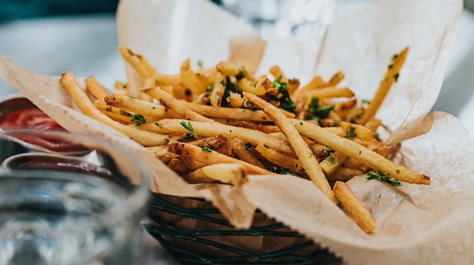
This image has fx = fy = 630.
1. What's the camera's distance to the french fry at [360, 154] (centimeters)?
32.6
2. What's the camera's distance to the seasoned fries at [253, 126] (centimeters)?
34.3
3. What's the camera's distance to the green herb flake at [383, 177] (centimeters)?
32.4
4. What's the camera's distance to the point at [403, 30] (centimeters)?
46.2
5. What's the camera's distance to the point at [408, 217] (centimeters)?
30.3
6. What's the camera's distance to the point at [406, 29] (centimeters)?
45.9
